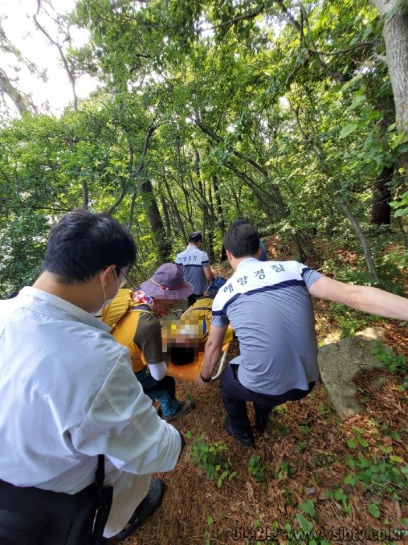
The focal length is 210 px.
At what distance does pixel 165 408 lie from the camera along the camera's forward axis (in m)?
2.69

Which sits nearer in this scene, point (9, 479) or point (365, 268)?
point (9, 479)

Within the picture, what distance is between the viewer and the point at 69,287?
1.02m

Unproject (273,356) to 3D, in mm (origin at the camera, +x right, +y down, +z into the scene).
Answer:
(517, 631, 1592)

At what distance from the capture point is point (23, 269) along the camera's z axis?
4637 millimetres

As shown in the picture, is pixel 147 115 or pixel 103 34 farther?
pixel 147 115

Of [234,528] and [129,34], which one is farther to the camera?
[129,34]

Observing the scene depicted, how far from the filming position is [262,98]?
304cm

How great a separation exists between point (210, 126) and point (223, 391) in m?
6.24

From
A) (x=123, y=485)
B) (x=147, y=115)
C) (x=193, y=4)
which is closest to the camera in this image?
(x=123, y=485)

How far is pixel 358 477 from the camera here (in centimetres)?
177

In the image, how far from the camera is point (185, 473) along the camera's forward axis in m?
2.11

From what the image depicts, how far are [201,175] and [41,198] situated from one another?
4.18 m

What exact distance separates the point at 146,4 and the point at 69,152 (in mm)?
2553

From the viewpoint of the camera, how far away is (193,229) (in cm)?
1063

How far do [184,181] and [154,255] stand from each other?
11.5 ft

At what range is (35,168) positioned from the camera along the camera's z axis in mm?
4332

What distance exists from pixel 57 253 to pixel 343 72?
4.05 m

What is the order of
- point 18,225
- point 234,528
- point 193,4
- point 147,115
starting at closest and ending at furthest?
point 234,528 < point 193,4 < point 18,225 < point 147,115

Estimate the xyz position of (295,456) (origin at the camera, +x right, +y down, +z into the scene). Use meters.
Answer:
(0.88, 1.77, 2.05)

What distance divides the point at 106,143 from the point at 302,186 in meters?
4.52

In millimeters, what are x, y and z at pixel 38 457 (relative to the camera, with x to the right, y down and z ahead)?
(-656, 735, 844)

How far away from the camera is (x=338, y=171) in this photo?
400 centimetres
